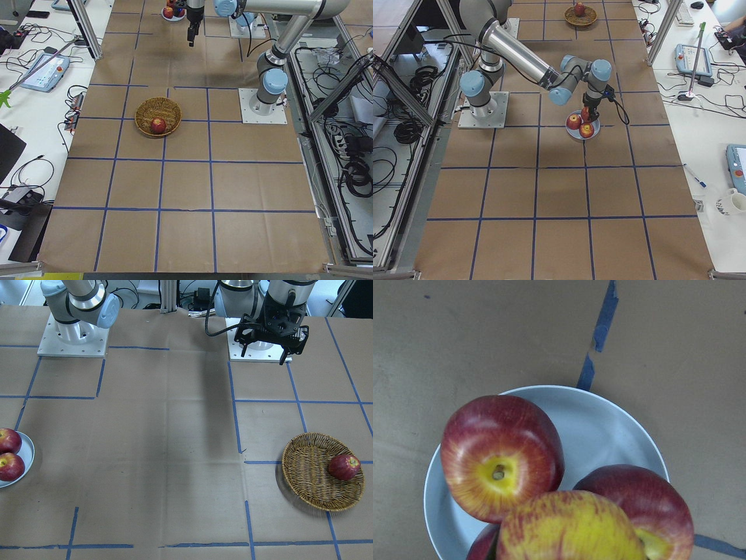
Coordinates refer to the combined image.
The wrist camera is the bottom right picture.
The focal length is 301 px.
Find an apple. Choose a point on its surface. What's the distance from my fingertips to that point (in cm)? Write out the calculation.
Where the fingertips would meet: pixel (561, 547), depth ≈ 16.0 cm
Apple: pixel (570, 547), depth ≈ 10.3 cm
Forward = object depth − fingertip depth = 10.3 − 16.0 = -5.7 cm
Right of the fingertips ≈ -0.1 cm
Down from the fingertips ≈ -2.1 cm
Straight-line distance = √(forward² + right² + down²) = √((-5.7)² + (-0.1)² + (-2.1)²) = 6.1 cm
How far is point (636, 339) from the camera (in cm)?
21.7
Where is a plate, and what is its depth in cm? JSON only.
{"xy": [622, 430], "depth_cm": 21.9}
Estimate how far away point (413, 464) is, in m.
0.241
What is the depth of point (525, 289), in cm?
21.4
